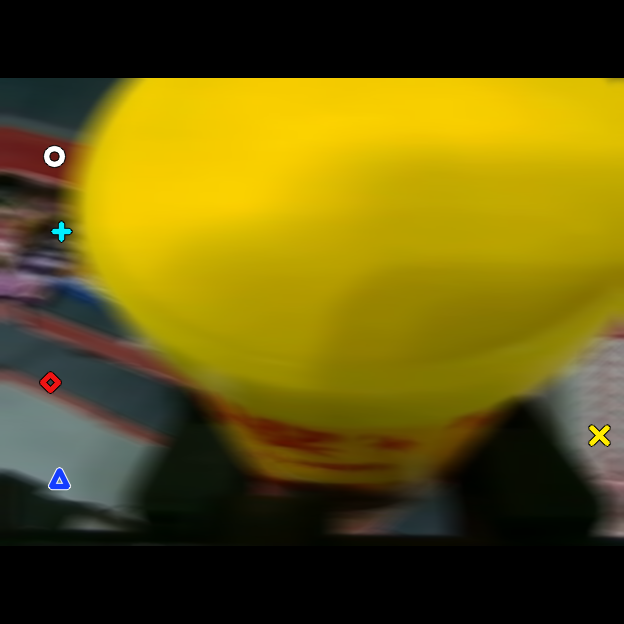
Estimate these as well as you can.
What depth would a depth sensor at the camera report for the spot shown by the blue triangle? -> 110.8 centimetres
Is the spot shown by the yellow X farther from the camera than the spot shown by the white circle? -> Yes
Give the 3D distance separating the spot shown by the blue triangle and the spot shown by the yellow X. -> 121.1 centimetres
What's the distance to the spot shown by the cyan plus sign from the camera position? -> 86.4 centimetres
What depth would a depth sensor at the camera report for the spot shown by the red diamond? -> 114.0 centimetres
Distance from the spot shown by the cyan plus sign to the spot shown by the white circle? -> 58.9 centimetres
